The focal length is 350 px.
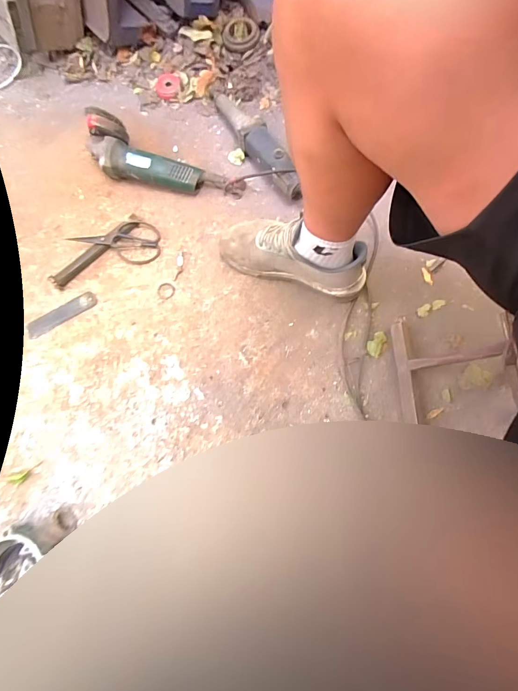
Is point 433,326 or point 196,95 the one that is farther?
point 196,95

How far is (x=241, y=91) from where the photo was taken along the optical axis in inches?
35.42

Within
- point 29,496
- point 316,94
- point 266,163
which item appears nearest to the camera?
point 316,94

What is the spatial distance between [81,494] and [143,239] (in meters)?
0.533

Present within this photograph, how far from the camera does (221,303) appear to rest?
0.748m

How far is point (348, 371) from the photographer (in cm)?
70.9

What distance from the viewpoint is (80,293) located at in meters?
0.755

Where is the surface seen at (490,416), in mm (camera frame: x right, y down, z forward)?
(457, 141, 696)

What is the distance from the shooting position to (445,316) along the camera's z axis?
73.7cm

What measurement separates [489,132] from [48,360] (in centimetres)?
78.2

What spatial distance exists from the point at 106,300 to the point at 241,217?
351 mm

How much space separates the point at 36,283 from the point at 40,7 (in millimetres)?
684

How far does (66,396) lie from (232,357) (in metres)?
0.341

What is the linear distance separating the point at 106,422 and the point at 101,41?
0.987 metres

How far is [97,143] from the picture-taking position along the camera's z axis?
0.775 metres

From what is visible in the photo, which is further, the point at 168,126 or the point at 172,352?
the point at 168,126

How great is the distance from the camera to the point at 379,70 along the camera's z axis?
230mm

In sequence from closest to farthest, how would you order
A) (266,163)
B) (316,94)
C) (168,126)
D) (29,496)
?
(316,94)
(29,496)
(266,163)
(168,126)

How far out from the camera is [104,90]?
36.27 inches

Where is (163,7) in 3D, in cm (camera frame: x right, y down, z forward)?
(-25.7, -91.0, 94.4)

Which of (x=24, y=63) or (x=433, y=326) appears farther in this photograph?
(x=24, y=63)

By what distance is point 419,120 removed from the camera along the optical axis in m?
0.244

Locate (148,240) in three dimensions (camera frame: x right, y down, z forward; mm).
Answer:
(-247, -233, 783)
